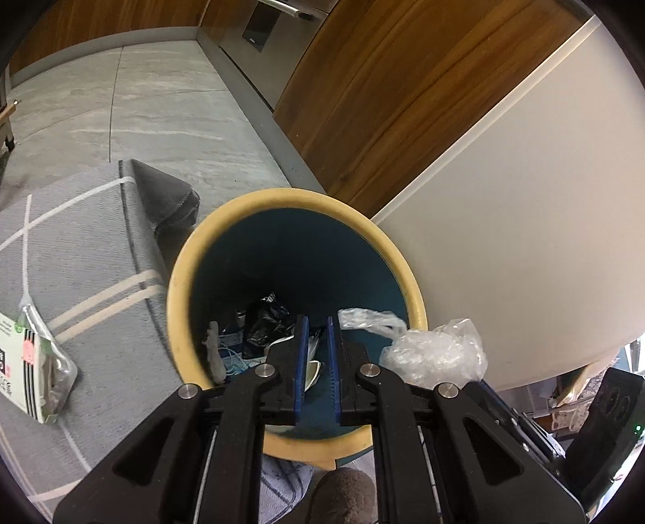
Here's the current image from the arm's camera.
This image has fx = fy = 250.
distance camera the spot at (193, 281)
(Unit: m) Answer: 0.17
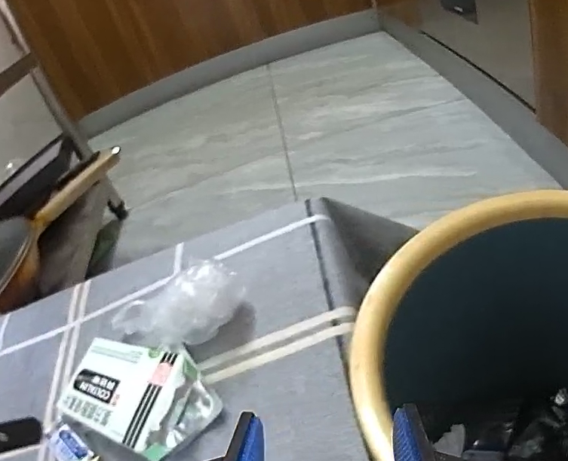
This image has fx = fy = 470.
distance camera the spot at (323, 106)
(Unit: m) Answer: 1.20
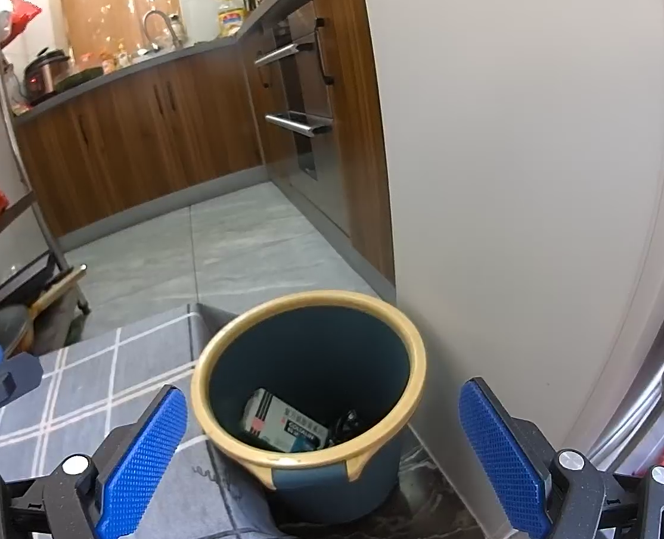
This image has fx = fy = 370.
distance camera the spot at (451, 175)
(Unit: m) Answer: 0.29
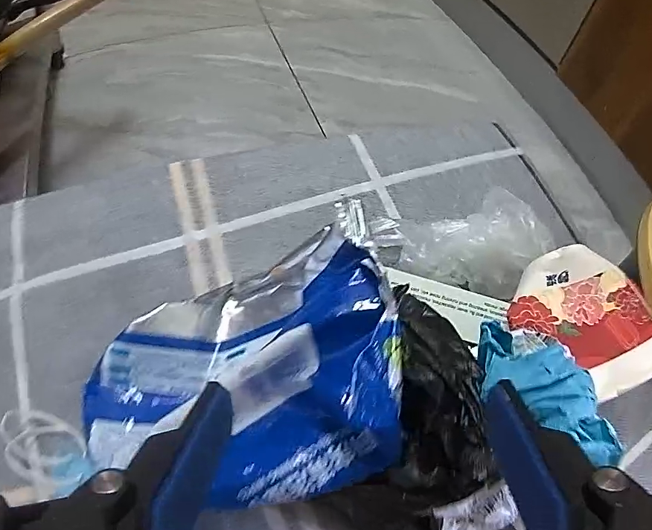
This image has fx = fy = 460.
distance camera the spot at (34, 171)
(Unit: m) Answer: 0.45
